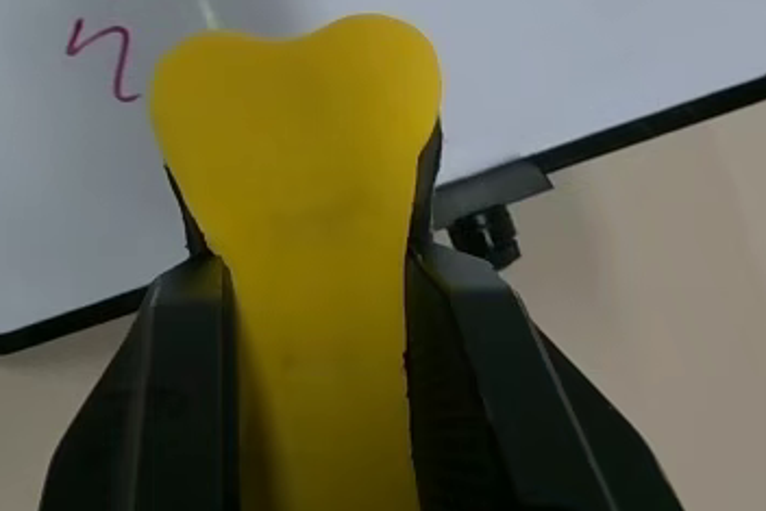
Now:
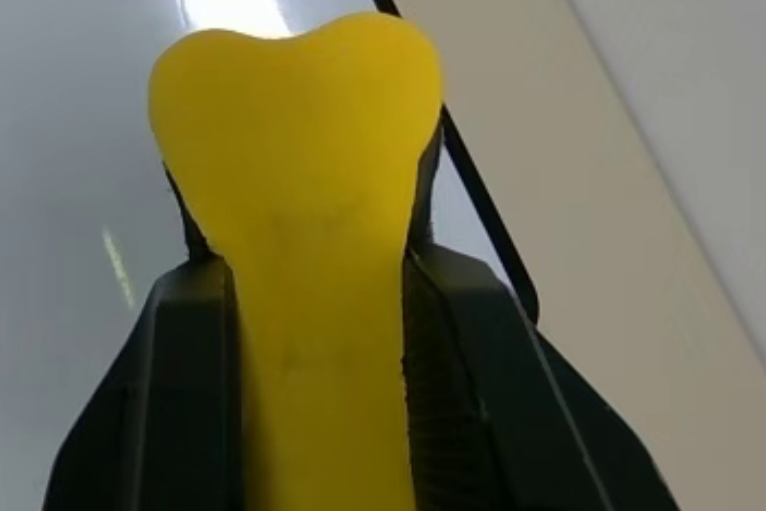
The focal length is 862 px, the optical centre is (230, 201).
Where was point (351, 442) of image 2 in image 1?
moved
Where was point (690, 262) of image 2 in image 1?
out of view
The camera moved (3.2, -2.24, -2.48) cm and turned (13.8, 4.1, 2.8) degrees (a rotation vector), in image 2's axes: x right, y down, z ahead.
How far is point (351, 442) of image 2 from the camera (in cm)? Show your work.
Match in image 1: it moved, so can't triangulate
Depth ≈ 8.4 cm
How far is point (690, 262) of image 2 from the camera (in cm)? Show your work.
Match in image 1: out of view, so can't triangulate
Depth ≈ 27.4 cm
